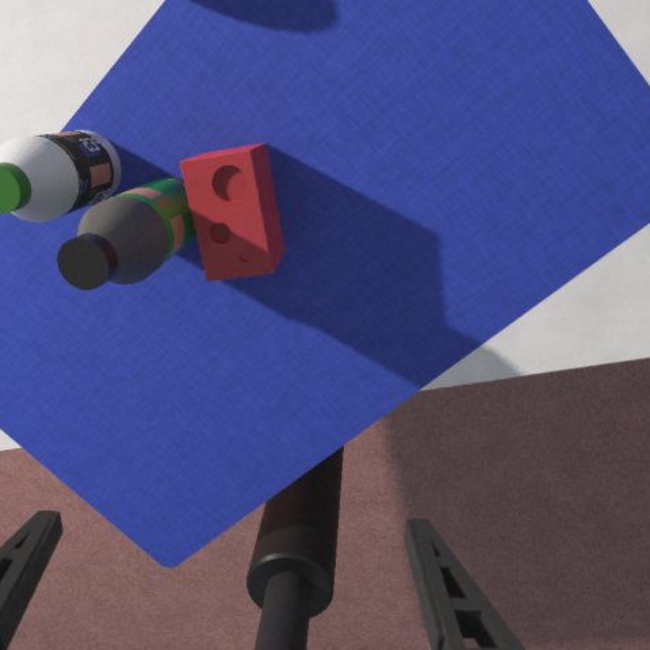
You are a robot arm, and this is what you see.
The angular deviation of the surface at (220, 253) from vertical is 90 degrees.
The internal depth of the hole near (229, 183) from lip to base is 0.2 inches.
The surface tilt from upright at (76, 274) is 90 degrees.
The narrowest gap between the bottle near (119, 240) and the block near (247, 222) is 0.3 inches.
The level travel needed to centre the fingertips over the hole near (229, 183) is 3.0 inches.
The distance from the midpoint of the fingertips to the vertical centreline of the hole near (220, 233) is 2.9 inches.
